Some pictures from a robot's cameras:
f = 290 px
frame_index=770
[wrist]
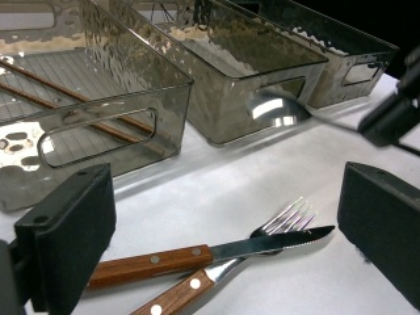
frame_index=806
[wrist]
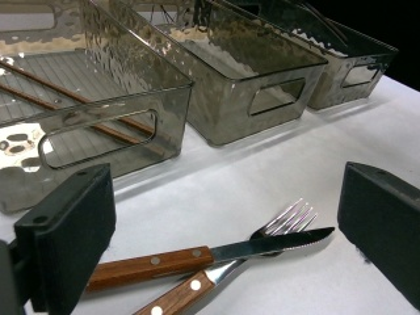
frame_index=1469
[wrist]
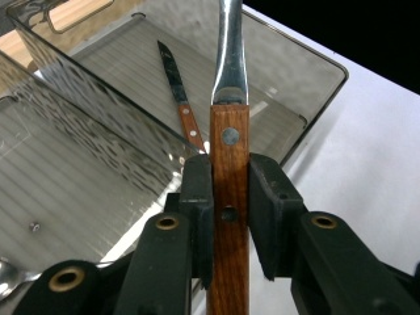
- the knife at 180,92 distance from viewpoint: 30.2 cm
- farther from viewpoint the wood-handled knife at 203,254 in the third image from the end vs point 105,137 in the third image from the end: Point 105,137 in the third image from the end
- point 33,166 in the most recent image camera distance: 24.8 cm
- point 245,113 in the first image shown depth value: 28.3 cm
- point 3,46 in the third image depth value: 32.6 cm
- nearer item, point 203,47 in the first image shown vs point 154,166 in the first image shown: Point 154,166 in the first image shown
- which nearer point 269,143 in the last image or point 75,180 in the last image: Point 75,180 in the last image
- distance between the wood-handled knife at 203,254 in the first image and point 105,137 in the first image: 15.0 cm
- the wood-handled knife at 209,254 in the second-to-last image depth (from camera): 18.5 cm
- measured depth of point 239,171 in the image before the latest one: 27.1 cm
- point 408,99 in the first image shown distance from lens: 21.9 cm
